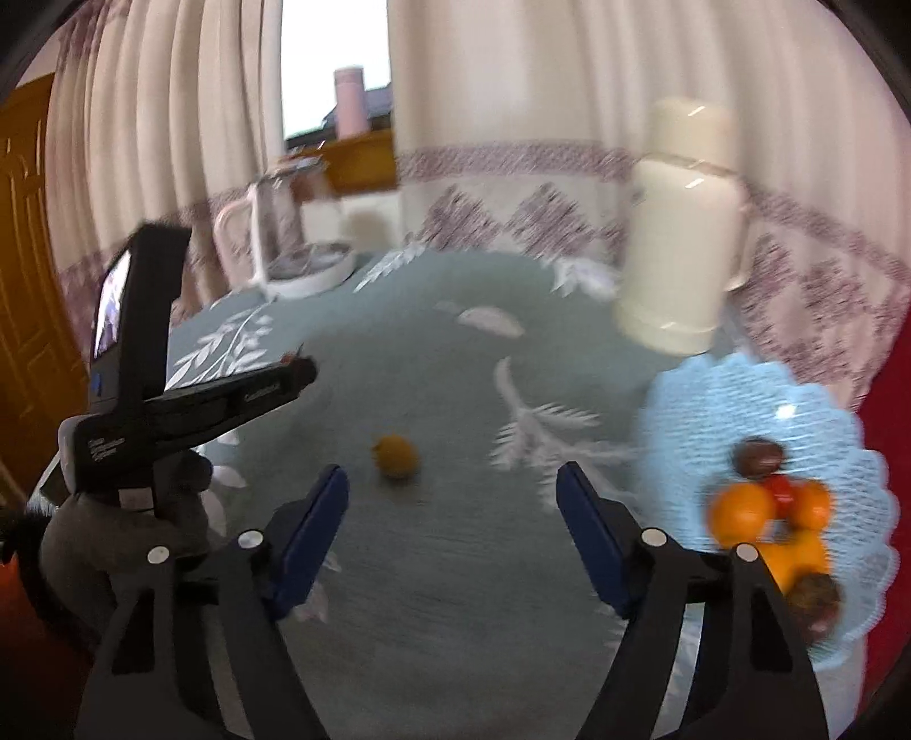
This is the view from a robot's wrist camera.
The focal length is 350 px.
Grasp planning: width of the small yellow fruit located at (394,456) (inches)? The small yellow fruit located at (394,456) is approximately 1in in width.
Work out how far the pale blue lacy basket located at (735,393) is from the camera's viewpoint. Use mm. From the viewpoint of this photo, the pale blue lacy basket located at (735,393) is 193mm away.
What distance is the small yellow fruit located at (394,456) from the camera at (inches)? In this image, the depth of the small yellow fruit located at (394,456) is roughly 8in.
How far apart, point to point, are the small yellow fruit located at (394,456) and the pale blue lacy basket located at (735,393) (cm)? The segment joining the small yellow fruit located at (394,456) and the pale blue lacy basket located at (735,393) has a length of 24cm.
